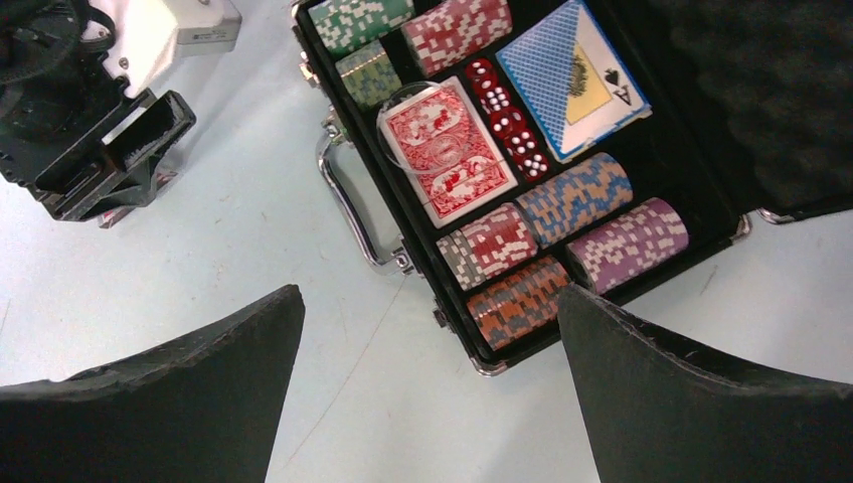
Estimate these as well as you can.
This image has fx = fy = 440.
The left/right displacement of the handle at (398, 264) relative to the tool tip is 21 millimetres left.
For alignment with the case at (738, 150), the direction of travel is right.
